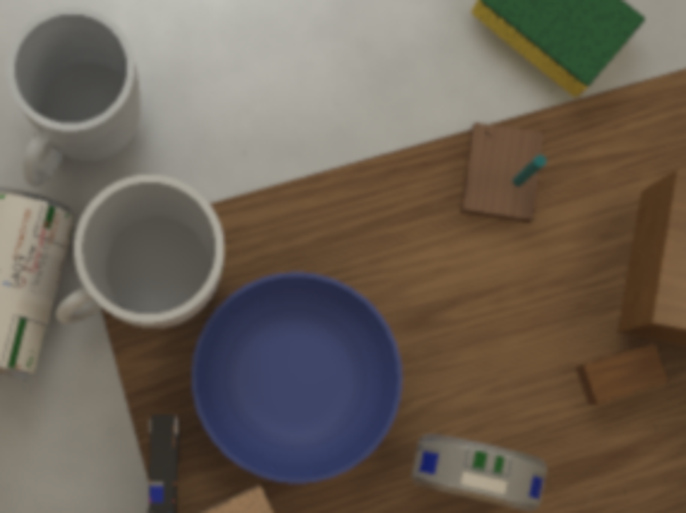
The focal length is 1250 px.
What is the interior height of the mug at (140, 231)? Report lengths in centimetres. approx. 9.4 centimeters
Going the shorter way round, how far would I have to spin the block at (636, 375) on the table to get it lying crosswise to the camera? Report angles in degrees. approx. 18°
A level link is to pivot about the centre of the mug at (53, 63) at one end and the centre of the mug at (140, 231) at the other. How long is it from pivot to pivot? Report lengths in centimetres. approx. 12.8 centimeters
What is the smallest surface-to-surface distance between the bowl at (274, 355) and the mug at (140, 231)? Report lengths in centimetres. approx. 0.8 centimeters
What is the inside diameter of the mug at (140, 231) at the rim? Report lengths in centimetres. approx. 8.5 centimeters
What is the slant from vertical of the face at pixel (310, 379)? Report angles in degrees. approx. 90°
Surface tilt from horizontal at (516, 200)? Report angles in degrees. approx. 0°
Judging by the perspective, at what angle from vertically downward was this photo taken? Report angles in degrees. approx. 10°
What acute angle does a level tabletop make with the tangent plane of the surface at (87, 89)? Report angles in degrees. approx. 0°
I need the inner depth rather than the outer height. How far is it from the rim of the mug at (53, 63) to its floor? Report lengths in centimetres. approx. 9.8 centimeters
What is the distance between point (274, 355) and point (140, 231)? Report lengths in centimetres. approx. 13.0 centimeters
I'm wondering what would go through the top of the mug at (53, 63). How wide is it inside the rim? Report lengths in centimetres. approx. 7.3 centimeters
